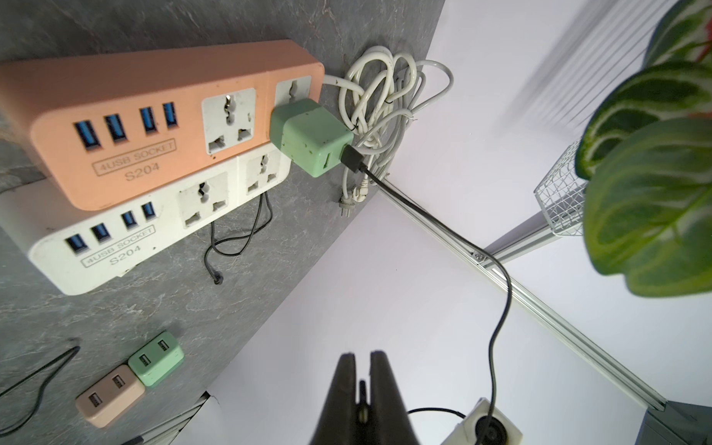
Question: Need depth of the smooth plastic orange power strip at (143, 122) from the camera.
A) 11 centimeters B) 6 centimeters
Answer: A)

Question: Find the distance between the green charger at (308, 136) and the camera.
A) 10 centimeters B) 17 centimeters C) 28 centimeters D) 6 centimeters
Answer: B)

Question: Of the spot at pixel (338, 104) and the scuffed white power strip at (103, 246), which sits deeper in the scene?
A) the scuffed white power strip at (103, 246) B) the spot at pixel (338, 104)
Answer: B)

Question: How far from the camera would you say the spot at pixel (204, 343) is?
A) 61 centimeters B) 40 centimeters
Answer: B)

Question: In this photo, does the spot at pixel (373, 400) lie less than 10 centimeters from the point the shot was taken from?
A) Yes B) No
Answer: A)

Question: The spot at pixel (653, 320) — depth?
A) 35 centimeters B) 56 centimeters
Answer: B)

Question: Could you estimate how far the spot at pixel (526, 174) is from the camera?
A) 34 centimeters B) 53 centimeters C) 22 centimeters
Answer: B)

